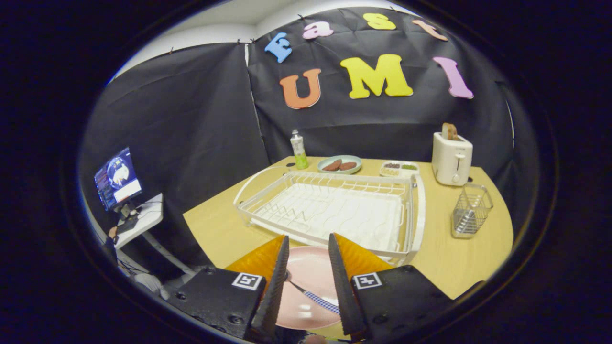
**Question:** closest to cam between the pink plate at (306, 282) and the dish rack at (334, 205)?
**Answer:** The pink plate is in front.

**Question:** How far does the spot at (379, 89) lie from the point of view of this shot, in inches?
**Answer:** 25.0 in from the camera.

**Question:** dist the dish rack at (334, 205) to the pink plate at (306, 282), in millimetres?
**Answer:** Around 253 mm.

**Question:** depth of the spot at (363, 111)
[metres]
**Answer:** That's 0.740 m.

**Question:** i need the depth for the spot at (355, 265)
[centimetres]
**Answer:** Estimated at 8.5 cm.

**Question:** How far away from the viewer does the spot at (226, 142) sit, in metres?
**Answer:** That's 0.906 m.

